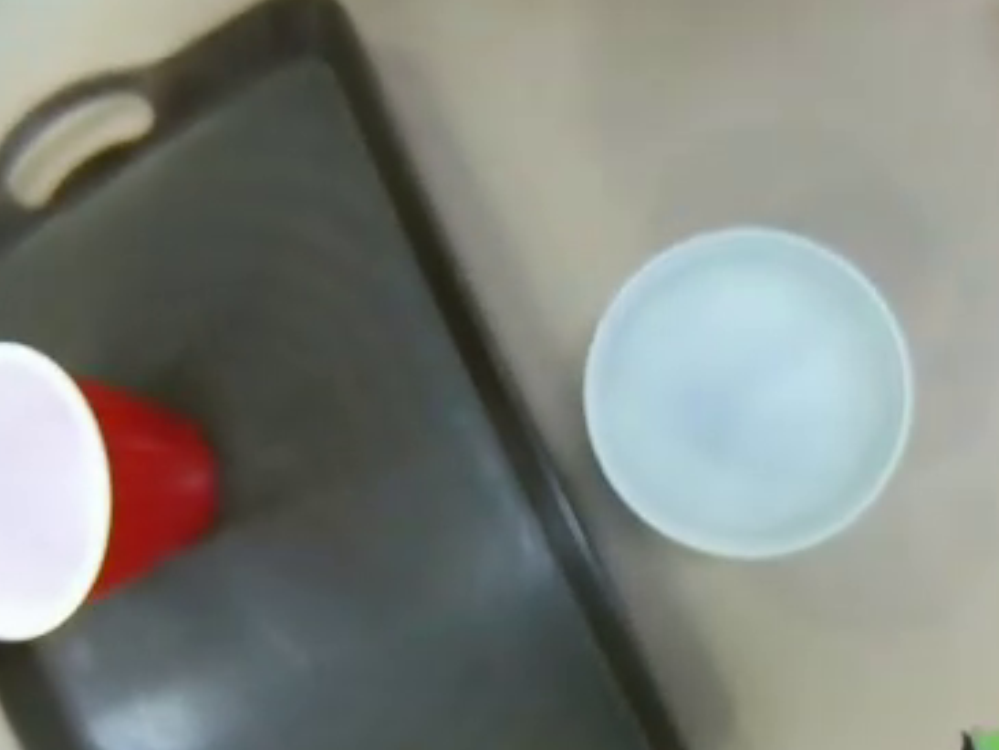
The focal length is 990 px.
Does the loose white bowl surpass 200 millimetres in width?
nope
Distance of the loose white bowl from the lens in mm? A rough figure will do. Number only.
384
